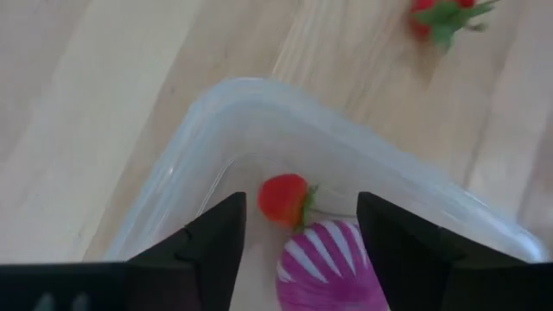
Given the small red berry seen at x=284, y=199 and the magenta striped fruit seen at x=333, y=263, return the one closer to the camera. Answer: magenta striped fruit
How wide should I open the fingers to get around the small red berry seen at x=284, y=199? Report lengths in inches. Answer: 1
